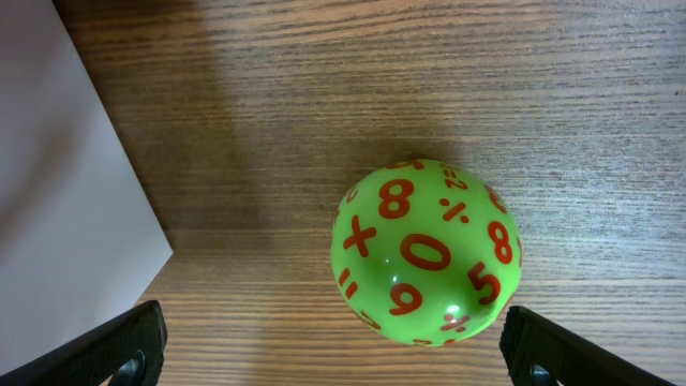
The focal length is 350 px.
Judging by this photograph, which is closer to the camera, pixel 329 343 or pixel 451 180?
pixel 451 180

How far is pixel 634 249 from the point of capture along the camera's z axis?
159 millimetres

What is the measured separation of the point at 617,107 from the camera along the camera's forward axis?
0.422ft

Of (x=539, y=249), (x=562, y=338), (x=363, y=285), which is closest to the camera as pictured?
(x=562, y=338)

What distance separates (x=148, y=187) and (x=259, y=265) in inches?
2.65

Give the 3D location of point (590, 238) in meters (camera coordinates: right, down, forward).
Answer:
(0.115, 0.021, 0.158)

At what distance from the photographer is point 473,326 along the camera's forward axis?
0.102m

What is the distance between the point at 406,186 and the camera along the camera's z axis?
10.7 centimetres

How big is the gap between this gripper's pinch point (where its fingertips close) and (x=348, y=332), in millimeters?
122

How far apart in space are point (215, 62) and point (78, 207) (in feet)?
0.245

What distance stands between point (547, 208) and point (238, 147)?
13.8 cm

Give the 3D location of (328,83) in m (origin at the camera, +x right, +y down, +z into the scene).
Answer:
(-0.004, -0.042, 0.134)

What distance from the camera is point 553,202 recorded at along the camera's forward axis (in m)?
0.151

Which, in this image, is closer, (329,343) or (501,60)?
(501,60)

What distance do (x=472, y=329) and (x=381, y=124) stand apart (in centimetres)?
8.1

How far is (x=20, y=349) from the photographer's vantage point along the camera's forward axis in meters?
0.105

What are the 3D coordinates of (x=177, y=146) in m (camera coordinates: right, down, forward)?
(-0.072, -0.020, 0.154)

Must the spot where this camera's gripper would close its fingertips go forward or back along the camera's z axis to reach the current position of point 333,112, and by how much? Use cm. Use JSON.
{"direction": "forward", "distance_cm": 4.5}

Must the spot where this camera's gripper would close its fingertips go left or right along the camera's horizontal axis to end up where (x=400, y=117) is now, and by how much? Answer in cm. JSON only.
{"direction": "right", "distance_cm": 2.4}

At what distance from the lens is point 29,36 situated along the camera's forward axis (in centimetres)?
11.5

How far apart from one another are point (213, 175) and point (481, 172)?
0.119m

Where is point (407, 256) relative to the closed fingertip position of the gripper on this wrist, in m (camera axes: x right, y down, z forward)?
(0.019, -0.017, 0.002)

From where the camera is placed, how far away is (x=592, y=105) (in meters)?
0.129

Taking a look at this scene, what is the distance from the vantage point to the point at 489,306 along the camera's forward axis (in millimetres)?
99

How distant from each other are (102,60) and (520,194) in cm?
18.2

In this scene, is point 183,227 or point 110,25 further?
point 183,227

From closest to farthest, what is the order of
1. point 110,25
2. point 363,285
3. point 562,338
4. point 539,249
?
point 562,338, point 363,285, point 110,25, point 539,249
